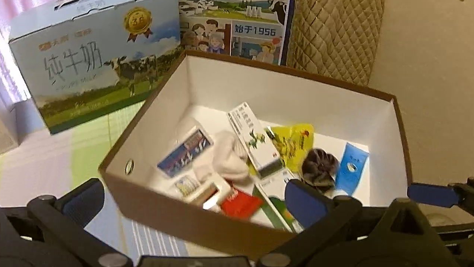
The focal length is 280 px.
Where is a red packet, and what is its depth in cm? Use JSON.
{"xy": [240, 205], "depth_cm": 34.2}
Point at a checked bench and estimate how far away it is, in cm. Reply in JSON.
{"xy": [17, 175], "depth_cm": 40.1}
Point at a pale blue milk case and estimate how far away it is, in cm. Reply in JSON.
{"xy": [99, 52], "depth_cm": 41.4}
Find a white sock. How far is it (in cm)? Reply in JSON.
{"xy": [229, 153], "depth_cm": 35.9}
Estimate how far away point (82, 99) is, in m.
0.453
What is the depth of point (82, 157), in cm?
43.2
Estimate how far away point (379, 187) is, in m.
0.329
